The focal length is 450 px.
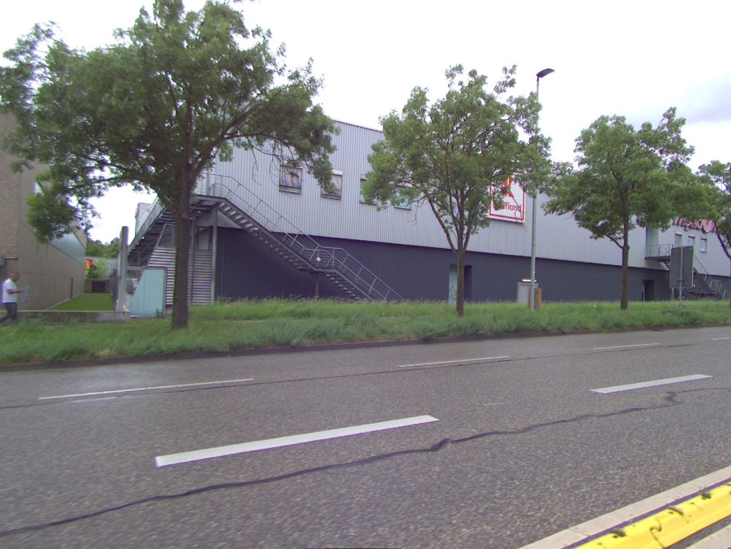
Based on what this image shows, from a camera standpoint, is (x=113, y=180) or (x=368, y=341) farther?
(x=113, y=180)

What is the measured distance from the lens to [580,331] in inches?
639

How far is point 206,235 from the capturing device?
24590 mm

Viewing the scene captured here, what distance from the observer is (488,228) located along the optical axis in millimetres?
34007

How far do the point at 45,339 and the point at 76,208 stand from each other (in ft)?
18.6

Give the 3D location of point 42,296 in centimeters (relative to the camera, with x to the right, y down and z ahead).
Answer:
(-2358, 153, 3244)

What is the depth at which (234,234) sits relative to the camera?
24.7 m

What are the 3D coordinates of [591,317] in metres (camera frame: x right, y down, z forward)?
(8.90, 1.64, 17.80)

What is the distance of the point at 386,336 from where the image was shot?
12.7 meters

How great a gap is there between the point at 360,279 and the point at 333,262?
2262 millimetres

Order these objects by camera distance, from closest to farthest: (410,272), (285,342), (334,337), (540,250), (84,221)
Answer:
1. (285,342)
2. (334,337)
3. (84,221)
4. (410,272)
5. (540,250)

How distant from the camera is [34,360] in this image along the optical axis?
8.88 metres

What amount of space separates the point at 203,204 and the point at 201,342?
14.8 m

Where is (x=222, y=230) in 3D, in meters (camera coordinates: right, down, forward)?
(-7.80, -2.30, 24.41)

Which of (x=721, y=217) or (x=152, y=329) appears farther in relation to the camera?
(x=721, y=217)

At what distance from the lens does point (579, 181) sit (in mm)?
19762

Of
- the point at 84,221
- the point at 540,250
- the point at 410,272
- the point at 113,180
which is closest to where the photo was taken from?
the point at 84,221

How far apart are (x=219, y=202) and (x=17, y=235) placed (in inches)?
395

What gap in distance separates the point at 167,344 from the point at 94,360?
4.73 feet

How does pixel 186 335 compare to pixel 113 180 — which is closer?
pixel 186 335

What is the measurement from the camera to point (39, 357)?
9.00m

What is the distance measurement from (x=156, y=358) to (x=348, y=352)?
423 centimetres

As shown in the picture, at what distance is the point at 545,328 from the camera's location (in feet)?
51.9
